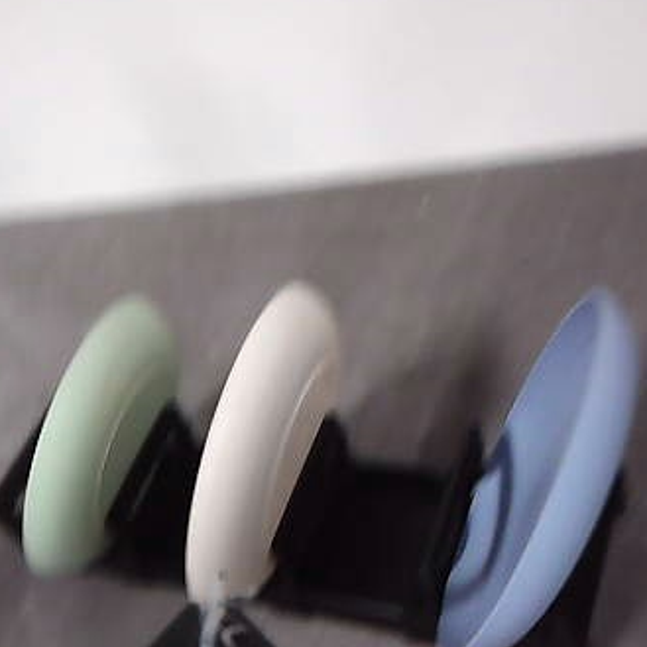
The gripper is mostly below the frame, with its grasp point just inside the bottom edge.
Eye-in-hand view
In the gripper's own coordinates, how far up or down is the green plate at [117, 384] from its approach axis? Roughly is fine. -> Down: 8 centimeters
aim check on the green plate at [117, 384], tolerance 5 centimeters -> Nope
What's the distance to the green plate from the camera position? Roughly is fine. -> 53 centimeters
